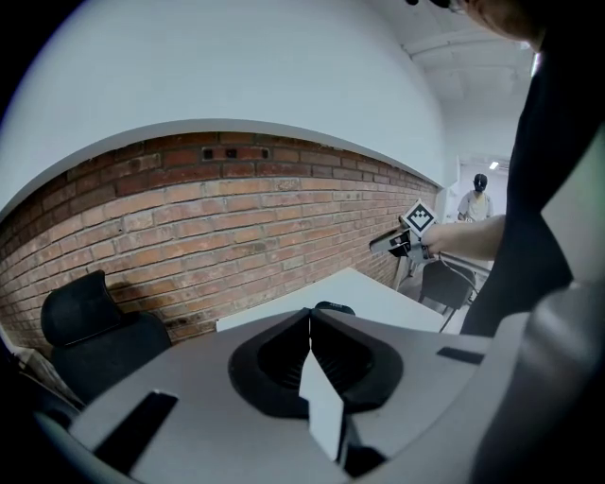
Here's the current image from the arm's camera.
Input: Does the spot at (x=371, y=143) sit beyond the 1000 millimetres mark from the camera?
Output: No
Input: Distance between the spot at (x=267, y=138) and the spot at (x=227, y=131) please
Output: Roughly 15 centimetres in a straight line.
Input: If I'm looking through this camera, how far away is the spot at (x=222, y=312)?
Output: Roughly 53 centimetres from the viewpoint.
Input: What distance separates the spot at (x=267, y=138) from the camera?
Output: About 45 centimetres from the camera.
